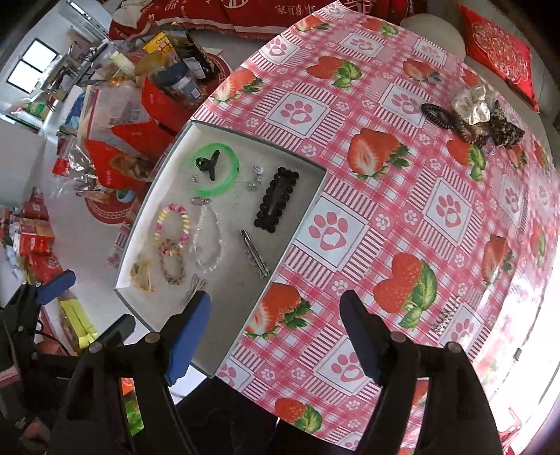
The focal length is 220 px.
Please state where the black beaded hair clip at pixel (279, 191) is relative to the camera as three numbers (x, y, z) in cm, using axes x right, y down, z forward.
=> (0.6, -5.7, 26.0)
